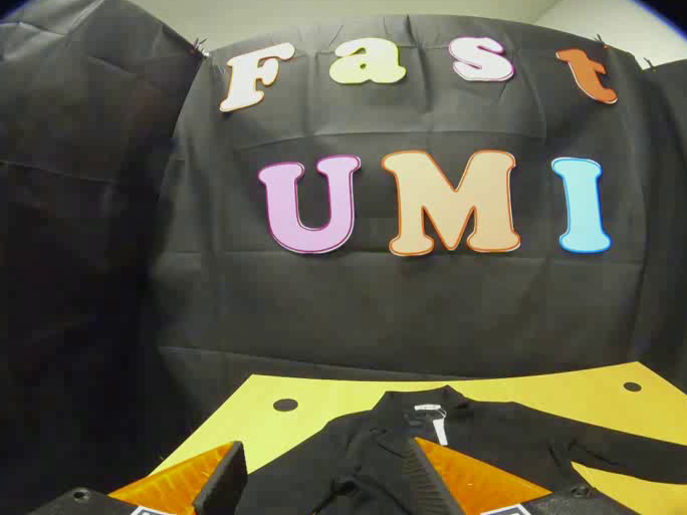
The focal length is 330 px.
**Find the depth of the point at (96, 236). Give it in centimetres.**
60.8 centimetres

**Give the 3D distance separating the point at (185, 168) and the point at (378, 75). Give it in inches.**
27.4 inches

